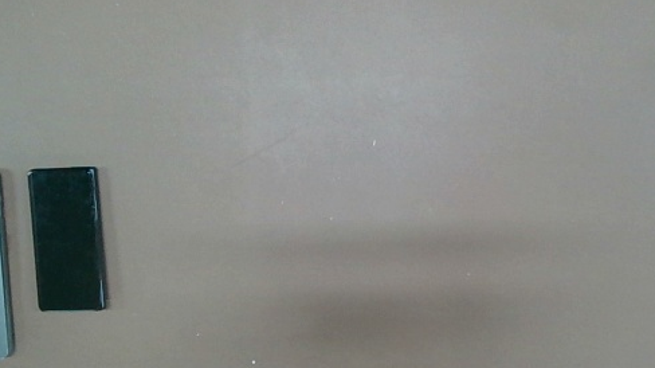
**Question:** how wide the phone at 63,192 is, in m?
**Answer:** 0.076

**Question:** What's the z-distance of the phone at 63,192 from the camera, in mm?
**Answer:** 558

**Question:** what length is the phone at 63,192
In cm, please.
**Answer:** 15.5

